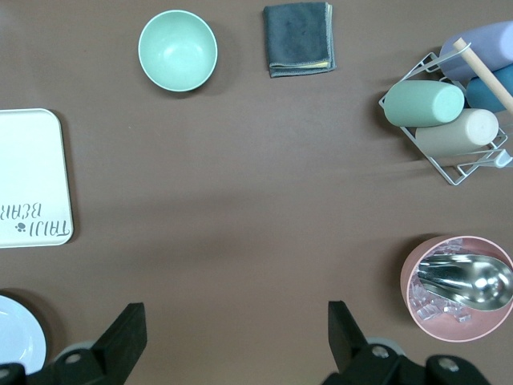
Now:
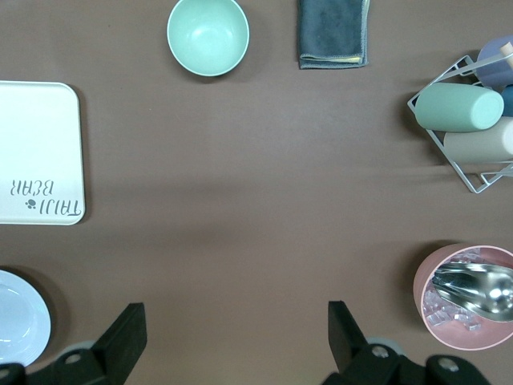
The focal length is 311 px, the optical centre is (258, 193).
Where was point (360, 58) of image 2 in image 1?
[328, 63]
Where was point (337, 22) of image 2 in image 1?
[303, 30]
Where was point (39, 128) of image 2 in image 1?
[24, 153]
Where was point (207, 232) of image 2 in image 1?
[193, 242]
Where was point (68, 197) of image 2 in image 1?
[56, 218]
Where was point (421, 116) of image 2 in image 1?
[390, 114]
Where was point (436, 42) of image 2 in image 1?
[401, 42]
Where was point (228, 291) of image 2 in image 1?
[219, 299]
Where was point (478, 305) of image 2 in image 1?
[466, 296]
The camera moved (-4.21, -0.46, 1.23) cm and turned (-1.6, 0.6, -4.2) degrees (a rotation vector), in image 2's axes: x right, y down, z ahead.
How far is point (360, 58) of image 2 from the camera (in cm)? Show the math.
Same point in image 1: (328, 63)
Lens distortion: small
Corrected for the turn = (328, 63) rotated by (1.6, -0.6, 4.2) degrees = (335, 58)
Shift in x = 335 - 360 = -25 px
Pixels from centre = 335 - 258 = 77 px
Depth = (focal length × move right - pixels from centre × move ahead) / shift = (311 × (-4.21) - 77 × 1.23) / (-25) = (-1309.31 - 94.71) / (-25) = -1404.02 / (-25) = 56.2 cm
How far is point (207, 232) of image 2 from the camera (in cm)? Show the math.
Same point in image 1: (193, 242)
Lens distortion: small
Corrected for the turn = (193, 242) rotated by (1.6, -0.6, 4.2) degrees = (187, 228)
Shift in x = 187 - 207 = -20 px
Pixels from centre = 187 - 258 = -71 px
Depth = (focal length × move right - pixels from centre × move ahead) / shift = (311 × (-4.21) - (-71) × 1.23) / (-20) = (-1309.31 - (-87.33)) / (-20) = -1221.98 / (-20) = 61.1 cm
